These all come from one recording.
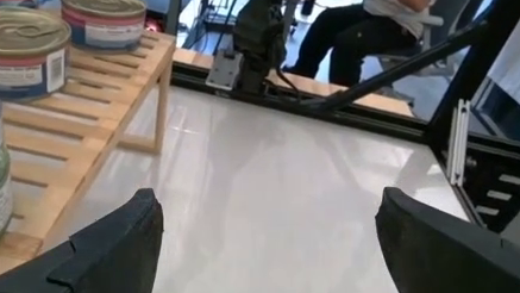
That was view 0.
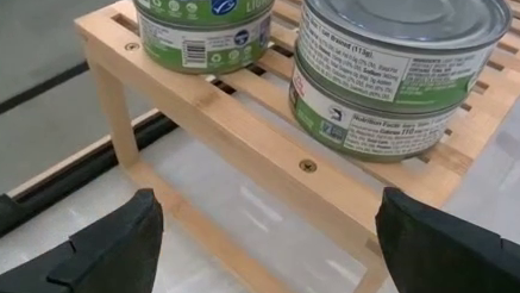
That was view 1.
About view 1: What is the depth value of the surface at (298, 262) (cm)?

33.6

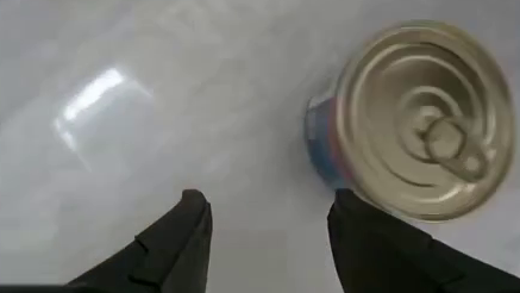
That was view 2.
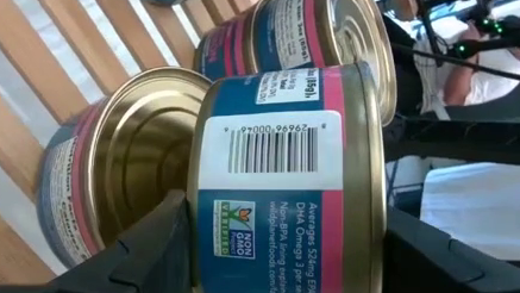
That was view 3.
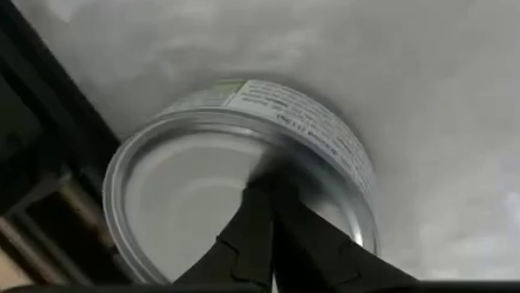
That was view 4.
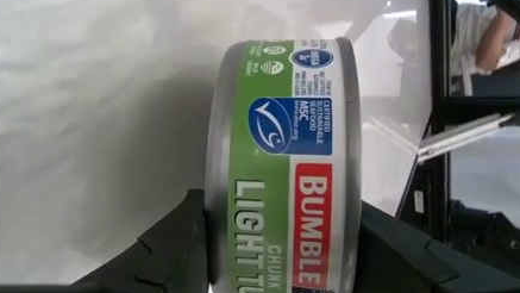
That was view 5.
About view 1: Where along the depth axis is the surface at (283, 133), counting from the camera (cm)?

19.9

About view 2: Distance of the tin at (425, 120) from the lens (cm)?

16.6

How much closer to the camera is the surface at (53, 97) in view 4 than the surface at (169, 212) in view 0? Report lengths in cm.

32.5

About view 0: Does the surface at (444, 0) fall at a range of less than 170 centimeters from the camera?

no

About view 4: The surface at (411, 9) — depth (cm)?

9.9

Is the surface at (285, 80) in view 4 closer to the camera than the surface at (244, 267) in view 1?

yes

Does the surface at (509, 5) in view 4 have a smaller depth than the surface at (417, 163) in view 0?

yes

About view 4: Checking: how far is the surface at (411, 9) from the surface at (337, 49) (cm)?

2.1

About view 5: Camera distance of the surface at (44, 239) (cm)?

8.9

